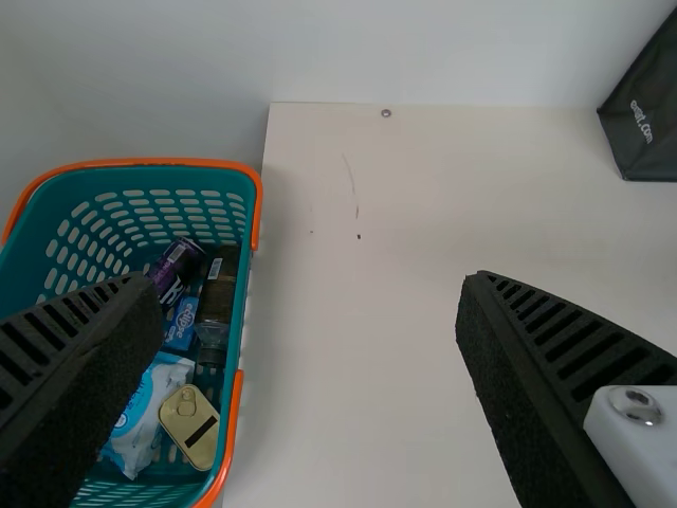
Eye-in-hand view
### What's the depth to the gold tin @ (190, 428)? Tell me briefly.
Maybe 48.7 centimetres.

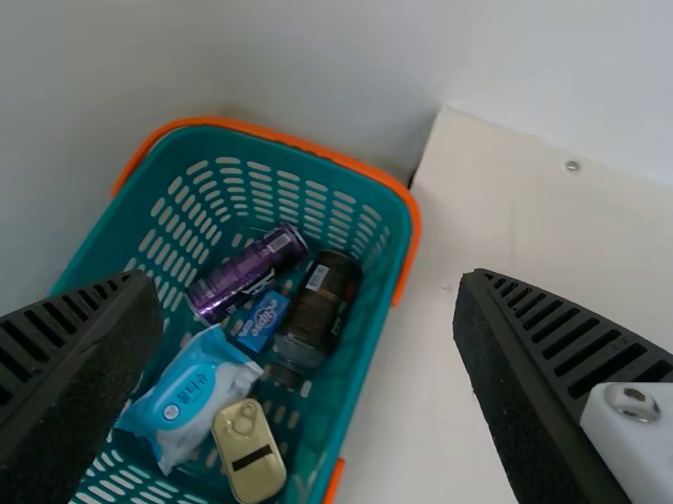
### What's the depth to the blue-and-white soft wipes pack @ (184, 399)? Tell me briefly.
Maybe 44.4 centimetres.

